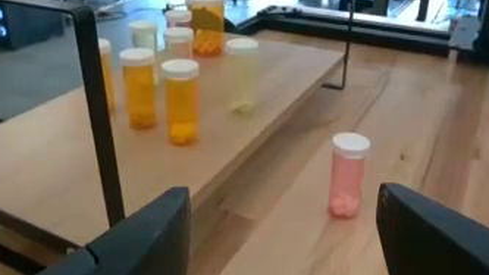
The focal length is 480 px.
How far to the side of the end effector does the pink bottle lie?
Something like 6.7cm right.

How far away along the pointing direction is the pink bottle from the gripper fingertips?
21.1cm.

